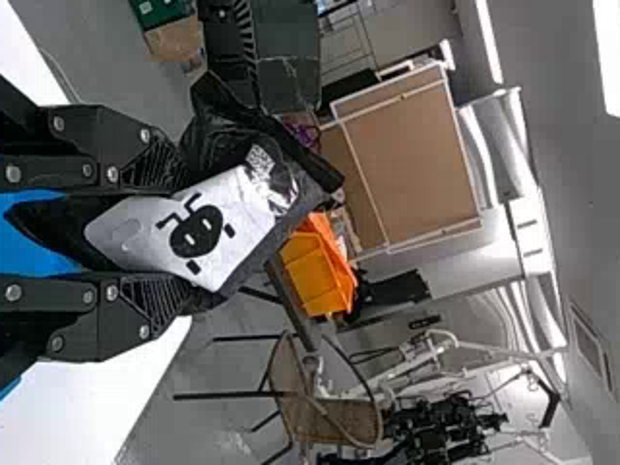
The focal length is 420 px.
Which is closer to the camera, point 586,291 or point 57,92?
point 57,92

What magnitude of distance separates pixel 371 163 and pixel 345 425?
225.1 centimetres

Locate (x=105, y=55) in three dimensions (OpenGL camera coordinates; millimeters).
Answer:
(-1141, 994, -2382)

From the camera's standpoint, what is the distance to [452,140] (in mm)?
3520

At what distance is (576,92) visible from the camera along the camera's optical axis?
10.520 feet

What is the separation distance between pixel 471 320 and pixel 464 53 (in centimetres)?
330.9

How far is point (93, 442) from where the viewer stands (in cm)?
50.8

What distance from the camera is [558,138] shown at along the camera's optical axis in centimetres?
370.0

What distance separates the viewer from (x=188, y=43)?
2.826m

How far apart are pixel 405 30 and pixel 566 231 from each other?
9.710 ft

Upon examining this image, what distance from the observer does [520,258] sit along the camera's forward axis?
465.1cm

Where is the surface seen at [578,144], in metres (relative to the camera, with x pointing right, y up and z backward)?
(2.254, 0.741, -3.412)

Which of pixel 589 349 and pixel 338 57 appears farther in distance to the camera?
pixel 338 57

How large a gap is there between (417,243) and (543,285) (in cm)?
212.2

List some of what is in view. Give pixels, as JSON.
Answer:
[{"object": "held pouch", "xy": [229, 217]}]

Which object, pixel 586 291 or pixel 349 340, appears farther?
pixel 349 340

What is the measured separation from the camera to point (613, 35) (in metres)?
2.472

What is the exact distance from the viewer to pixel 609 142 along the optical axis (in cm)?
298.1
